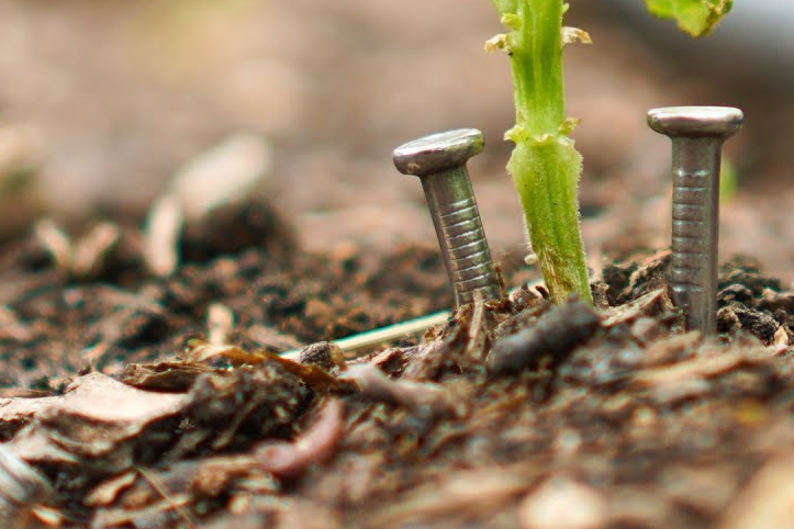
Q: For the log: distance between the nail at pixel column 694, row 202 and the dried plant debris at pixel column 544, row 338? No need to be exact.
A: roughly 2 cm
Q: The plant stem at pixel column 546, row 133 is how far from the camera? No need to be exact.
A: Its depth is about 15 cm.
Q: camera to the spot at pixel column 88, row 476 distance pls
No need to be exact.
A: It's about 14 cm away.
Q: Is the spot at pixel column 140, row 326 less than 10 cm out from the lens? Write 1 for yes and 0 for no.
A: 0
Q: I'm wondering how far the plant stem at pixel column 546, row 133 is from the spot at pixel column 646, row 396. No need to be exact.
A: It comes to 3 cm.
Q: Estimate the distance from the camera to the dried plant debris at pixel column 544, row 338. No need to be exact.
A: 14 cm or so.
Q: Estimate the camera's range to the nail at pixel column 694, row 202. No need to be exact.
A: I'd say 15 cm.
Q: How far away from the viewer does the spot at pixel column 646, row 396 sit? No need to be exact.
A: It's 13 cm away.
